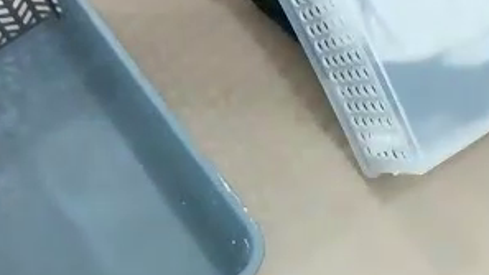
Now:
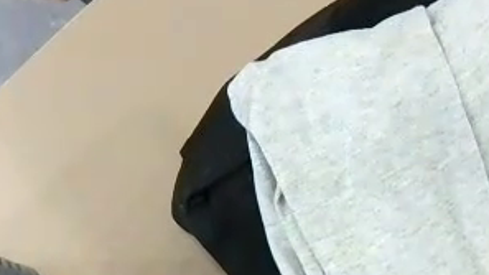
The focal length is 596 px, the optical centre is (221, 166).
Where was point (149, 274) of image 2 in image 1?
[165, 21]
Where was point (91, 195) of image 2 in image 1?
out of view
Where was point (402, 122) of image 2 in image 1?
out of view
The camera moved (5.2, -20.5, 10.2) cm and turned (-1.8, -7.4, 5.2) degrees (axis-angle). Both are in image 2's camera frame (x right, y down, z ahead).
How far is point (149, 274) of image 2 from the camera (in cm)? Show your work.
Match in image 1: (165, 21)
Lens distortion: small
With the camera's turn undone = (165, 21) rotated by (1.8, 7.4, -5.2) degrees = (228, 4)
Disparity in y = 4 − 274 = -270 px
Pixels from centre = 4 − 166 = -162 px
Depth = (focal length × move down − pixels from centre × move ahead) / disparity = (596 × (-20.5) − (-162) × 10.2) / (-270) = (-12218 − (-1652.4)) / (-270) = -10565.6 / (-270) = 39.1 cm
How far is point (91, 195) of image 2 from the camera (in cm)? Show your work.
Match in image 1: out of view, so can't triangulate
Depth by eye ≈ 40.6 cm
